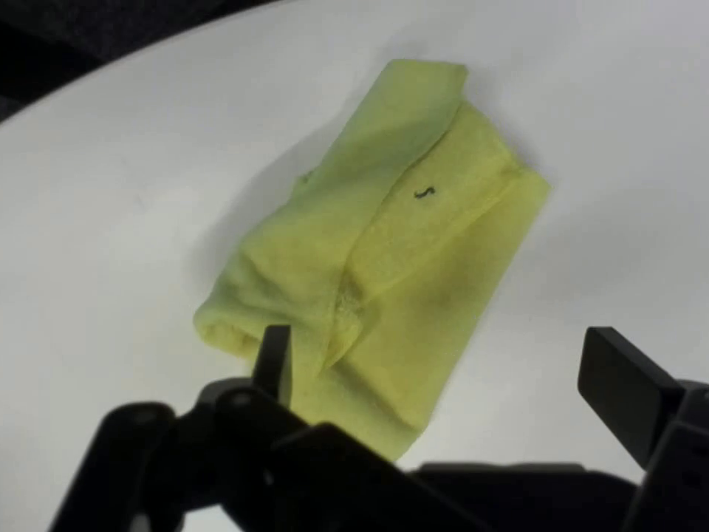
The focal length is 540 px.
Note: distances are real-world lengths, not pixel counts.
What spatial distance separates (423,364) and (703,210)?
0.169 meters

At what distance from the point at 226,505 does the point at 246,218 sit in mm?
212

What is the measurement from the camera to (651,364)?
13.5 centimetres

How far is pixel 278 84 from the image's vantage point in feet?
0.972

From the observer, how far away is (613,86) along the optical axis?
0.936 ft

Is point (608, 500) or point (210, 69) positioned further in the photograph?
point (210, 69)

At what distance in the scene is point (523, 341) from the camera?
30.8cm

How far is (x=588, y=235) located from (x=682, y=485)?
231mm

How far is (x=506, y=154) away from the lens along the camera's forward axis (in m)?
0.274

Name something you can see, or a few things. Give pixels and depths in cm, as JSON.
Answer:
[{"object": "small dark squiggle", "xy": [425, 193], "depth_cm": 27.7}, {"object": "yellow towel", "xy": [378, 259], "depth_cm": 29.3}]

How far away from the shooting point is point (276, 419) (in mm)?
107

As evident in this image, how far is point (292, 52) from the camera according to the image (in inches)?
11.54

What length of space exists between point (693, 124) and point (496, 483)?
26.8 centimetres

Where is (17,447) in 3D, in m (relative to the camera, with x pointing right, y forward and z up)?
(-0.216, 0.340, -0.116)

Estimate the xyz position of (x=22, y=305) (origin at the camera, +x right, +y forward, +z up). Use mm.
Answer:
(-203, 325, -24)

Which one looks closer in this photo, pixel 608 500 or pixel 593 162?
pixel 608 500

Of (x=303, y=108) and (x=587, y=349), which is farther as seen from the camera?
(x=303, y=108)

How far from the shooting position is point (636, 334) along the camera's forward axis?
11.95 inches
